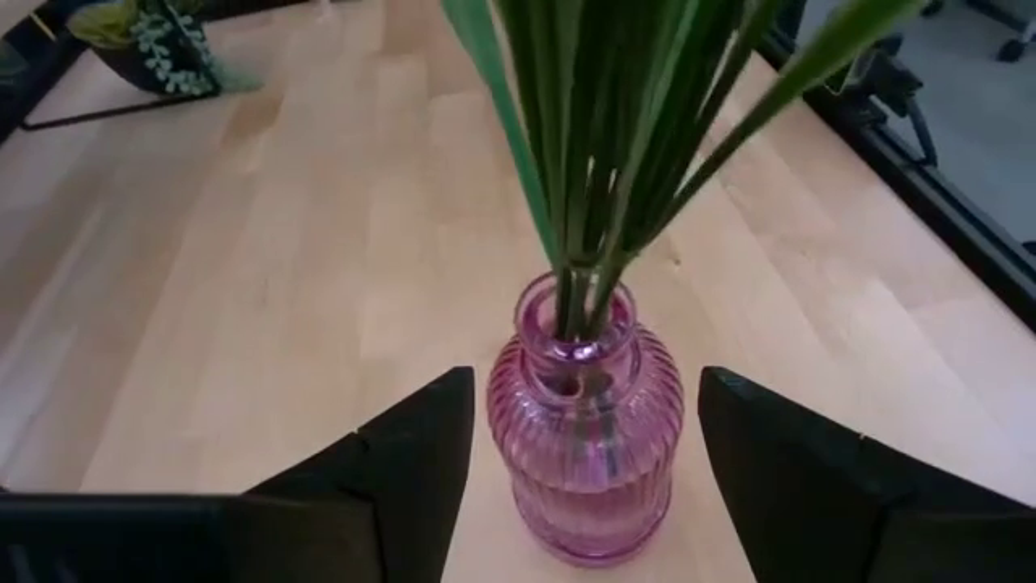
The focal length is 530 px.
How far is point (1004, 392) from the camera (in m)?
0.232
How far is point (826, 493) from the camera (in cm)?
6.4
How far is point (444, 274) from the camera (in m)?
0.322
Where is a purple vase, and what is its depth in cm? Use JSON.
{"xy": [585, 395], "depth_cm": 13.4}
